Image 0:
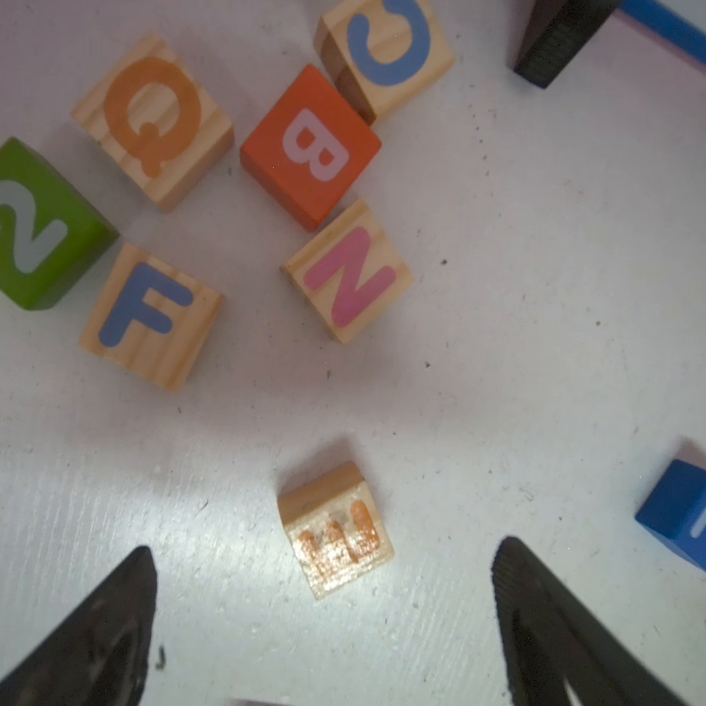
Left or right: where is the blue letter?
left
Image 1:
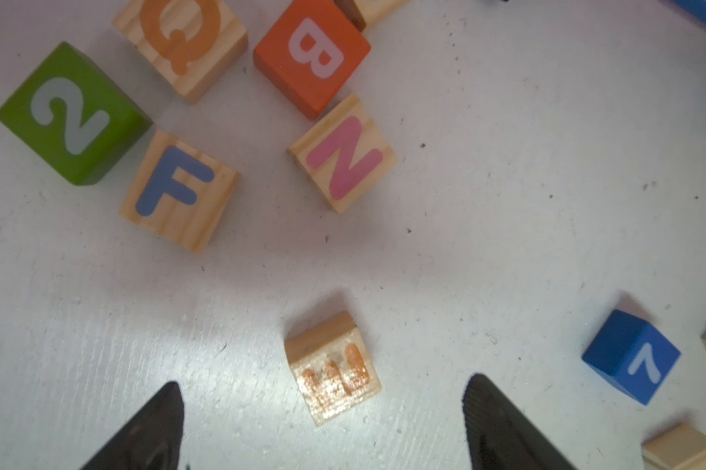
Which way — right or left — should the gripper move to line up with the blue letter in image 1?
left
